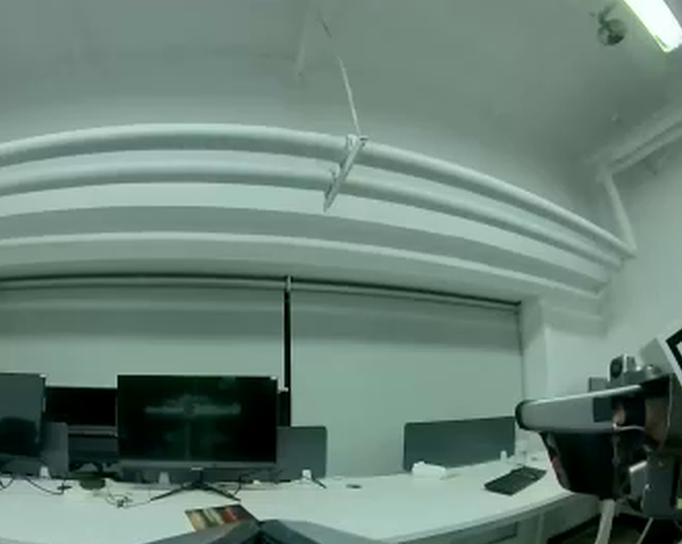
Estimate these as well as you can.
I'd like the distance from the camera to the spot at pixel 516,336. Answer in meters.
2.33

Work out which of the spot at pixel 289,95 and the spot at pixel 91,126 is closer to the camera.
spot at pixel 91,126

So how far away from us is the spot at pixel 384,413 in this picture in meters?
1.69

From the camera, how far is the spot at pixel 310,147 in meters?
1.22

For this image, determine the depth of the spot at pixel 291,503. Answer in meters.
0.87

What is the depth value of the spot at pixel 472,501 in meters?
0.95

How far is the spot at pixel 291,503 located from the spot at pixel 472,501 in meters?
0.68

